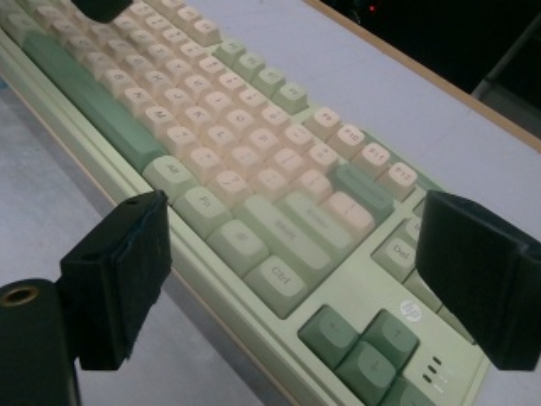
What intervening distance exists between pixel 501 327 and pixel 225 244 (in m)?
0.104

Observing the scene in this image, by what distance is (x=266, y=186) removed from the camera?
0.592 feet

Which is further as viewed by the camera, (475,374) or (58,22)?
(58,22)

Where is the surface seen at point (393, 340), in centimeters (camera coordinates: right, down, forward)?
(4.8, 5.4, 14.6)

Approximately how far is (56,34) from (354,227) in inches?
8.18

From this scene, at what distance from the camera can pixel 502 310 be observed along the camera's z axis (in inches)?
2.90

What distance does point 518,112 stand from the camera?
1427 mm

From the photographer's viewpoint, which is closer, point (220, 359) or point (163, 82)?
point (220, 359)

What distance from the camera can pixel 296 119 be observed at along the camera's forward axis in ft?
0.759

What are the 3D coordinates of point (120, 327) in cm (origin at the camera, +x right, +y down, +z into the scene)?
(-2.9, 2.4, 7.0)

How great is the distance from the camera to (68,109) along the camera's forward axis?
0.619 feet

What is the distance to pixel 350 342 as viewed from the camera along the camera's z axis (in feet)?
0.459

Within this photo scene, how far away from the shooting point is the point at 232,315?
147 mm

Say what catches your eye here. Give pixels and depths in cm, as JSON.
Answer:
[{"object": "keyboard", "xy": [229, 127], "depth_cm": 20.7}]

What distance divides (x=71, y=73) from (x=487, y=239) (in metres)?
0.211

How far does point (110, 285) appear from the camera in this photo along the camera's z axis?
2.66 inches

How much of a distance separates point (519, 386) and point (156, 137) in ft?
0.731

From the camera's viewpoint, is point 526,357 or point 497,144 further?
point 497,144
